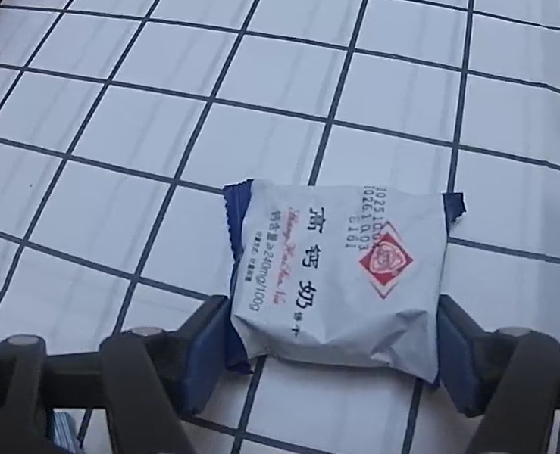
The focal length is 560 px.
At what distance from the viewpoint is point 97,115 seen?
21.7 centimetres

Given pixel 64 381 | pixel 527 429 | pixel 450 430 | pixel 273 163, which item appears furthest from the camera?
pixel 273 163

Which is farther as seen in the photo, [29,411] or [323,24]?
[323,24]

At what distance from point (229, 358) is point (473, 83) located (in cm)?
14.3

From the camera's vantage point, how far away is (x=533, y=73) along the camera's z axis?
211 mm

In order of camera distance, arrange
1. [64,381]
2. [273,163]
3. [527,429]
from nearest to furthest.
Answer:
1. [527,429]
2. [64,381]
3. [273,163]

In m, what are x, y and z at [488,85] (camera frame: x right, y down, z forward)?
(0.083, -0.056, 0.210)

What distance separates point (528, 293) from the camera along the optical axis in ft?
0.56

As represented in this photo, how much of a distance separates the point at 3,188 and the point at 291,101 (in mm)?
119

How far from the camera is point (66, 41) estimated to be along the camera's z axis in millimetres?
239

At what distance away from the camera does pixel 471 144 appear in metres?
0.20

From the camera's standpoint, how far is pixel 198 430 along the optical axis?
0.16 metres

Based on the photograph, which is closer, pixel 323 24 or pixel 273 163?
pixel 273 163

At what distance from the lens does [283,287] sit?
0.14m

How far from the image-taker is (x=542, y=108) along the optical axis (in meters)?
0.20

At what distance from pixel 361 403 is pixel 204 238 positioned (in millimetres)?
74

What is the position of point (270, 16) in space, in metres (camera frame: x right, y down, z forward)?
(-0.005, -0.092, 0.235)

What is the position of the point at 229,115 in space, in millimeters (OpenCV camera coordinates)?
(-19, -42, 212)

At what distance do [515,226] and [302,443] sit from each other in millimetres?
100

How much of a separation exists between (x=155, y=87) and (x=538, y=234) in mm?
157

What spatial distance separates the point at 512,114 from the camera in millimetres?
203

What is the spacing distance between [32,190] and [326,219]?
0.398ft

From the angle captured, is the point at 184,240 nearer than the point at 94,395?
No
